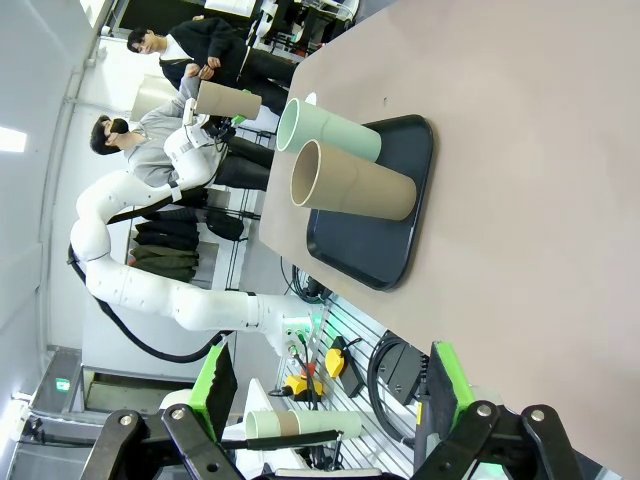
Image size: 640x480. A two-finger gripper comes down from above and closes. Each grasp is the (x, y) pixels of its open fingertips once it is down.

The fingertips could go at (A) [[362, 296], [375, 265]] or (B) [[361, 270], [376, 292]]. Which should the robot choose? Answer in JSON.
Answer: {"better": "A", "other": "slips"}

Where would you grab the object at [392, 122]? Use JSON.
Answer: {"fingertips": [[368, 295], [373, 268]]}

